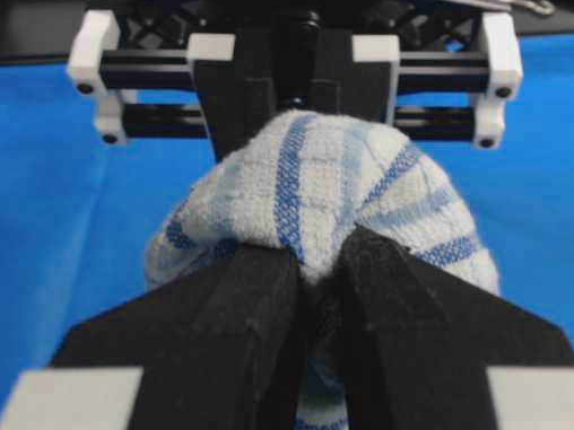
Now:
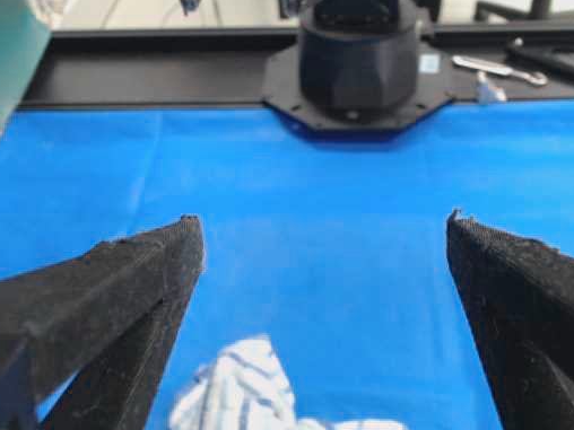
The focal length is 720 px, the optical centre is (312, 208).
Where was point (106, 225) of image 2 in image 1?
[70, 199]
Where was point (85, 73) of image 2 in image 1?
[42, 18]
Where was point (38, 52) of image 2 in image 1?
out of view
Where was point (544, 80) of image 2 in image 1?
[550, 9]
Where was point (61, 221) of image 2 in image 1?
[20, 197]
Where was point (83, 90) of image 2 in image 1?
[40, 39]
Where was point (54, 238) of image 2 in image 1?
[13, 217]
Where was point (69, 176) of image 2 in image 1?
[27, 142]
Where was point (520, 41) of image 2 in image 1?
out of view
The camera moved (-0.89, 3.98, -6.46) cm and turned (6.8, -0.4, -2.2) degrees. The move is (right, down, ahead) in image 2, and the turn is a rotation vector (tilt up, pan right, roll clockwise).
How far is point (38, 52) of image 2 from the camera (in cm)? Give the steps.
Same point in image 1: out of view, so can't triangulate
Estimated depth ≈ 89.6 cm
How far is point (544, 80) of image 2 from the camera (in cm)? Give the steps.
Same point in image 1: (550, 9)
Lens distortion: small
Corrected for the turn = (550, 9) rotated by (-6.8, 0.4, 2.2) degrees = (555, 107)
Shift in y = 107 − 80 = 27 px
Pixels from centre = 107 − 208 = -101 px
Depth = (focal length × move down − pixels from centre × move ahead) / shift = (720 × 3.98 − (-101) × (-6.46)) / 27 = (2865.6 − 652.46) / 27 = 2213.14 / 27 = 82.0 cm
